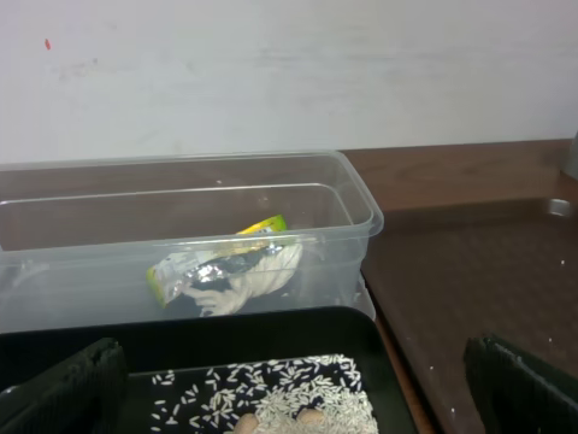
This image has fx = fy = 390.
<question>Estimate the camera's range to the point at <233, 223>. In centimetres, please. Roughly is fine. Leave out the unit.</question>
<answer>37</answer>
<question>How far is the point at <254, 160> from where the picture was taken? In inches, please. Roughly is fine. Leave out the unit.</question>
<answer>14</answer>
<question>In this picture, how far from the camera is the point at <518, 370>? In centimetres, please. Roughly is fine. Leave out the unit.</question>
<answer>7</answer>
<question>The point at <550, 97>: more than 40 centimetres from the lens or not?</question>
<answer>yes</answer>
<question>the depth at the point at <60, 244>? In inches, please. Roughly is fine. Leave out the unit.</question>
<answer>14</answer>
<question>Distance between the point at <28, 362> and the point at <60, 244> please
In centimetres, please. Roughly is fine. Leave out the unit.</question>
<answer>13</answer>
